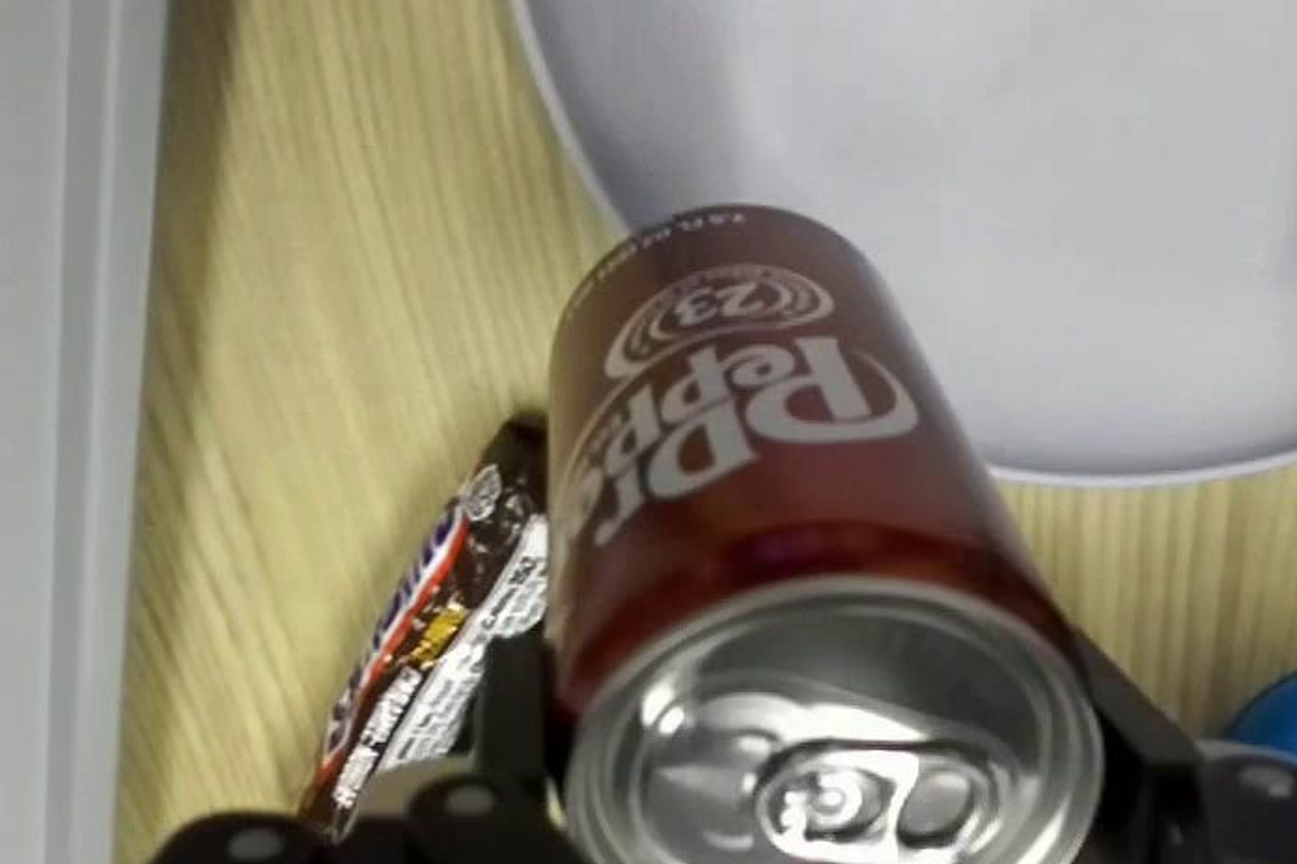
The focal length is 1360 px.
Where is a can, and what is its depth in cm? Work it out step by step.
Location: (833, 771)
Edge pixels: (565, 718), (993, 489)
Apparent size = sqrt((993 - 565)^2 + (718 - 489)^2) = 485 px
Real size: about 5.3 cm
Depth = focal length * real size / apparent size = 1360 * 5.3 / 485 = 14.9 cm
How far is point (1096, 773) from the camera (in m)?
0.137
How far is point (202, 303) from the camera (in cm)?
28.1
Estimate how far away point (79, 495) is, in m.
0.288
